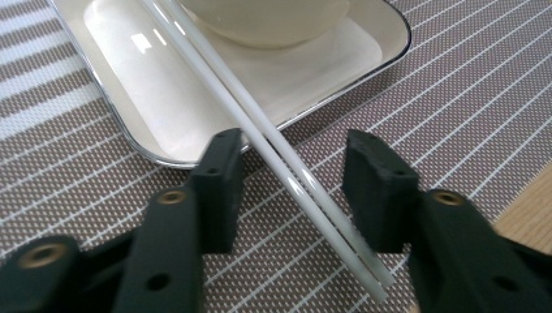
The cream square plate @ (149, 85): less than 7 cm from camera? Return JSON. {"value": false}
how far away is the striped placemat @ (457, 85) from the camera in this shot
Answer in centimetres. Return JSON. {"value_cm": 15.6}
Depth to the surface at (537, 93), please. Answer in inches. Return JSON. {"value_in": 6.2}
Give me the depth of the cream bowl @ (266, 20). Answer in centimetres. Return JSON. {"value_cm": 12.2}
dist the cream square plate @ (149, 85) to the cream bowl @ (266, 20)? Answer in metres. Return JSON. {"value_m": 0.065}
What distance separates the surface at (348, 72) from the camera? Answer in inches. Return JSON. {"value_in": 5.9}
